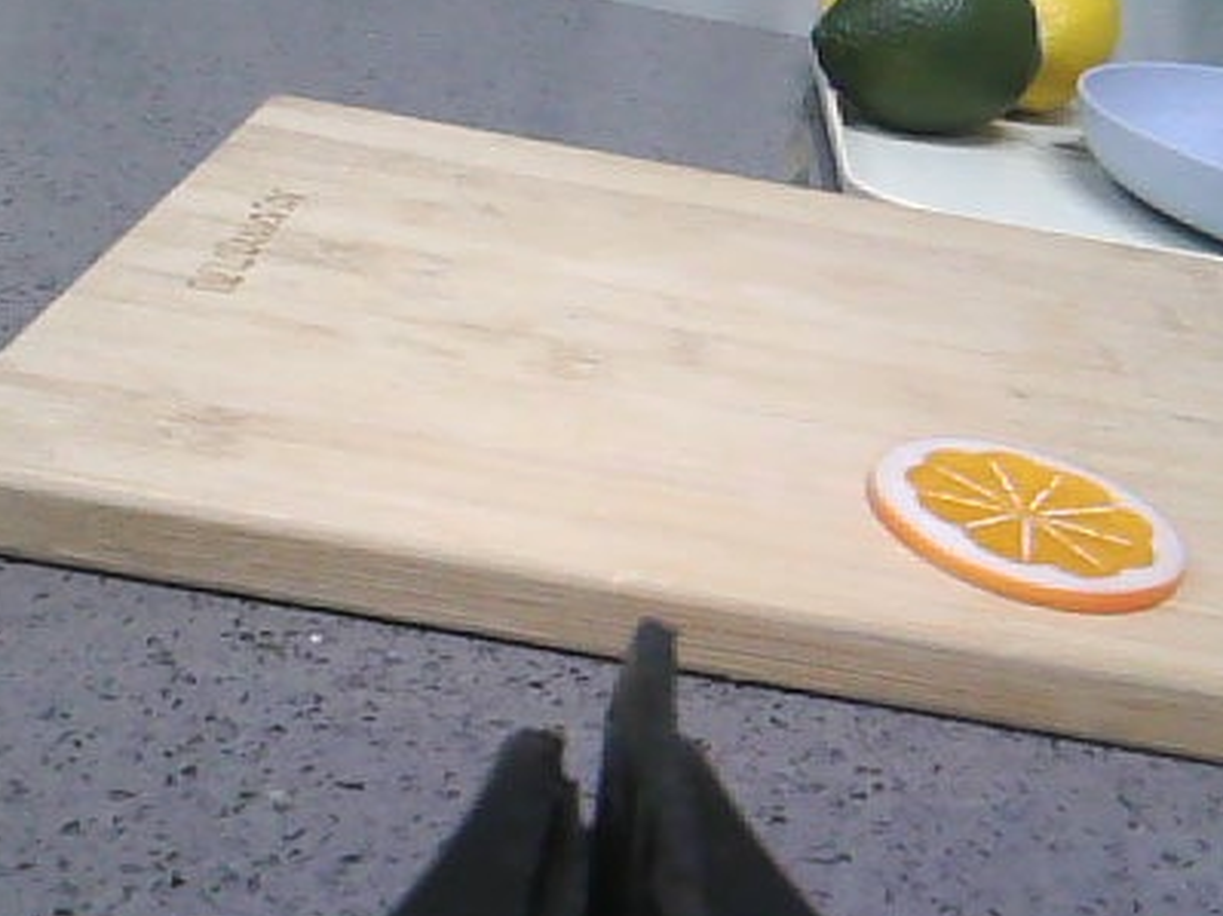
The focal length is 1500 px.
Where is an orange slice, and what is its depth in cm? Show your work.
Position in the image: (1019, 522)
Edge pixels: (873, 471), (1179, 580)
Size in pixels = √((1179 − 873)² + (580 − 471)²) = 325 px
Real size ≈ 5.8 cm
Depth = focal length × real size / size in pixels = 1500 × 5.8 / 325 = 26.8 cm
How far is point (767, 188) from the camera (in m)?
0.451
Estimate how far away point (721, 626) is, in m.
0.249
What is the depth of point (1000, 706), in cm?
25.3
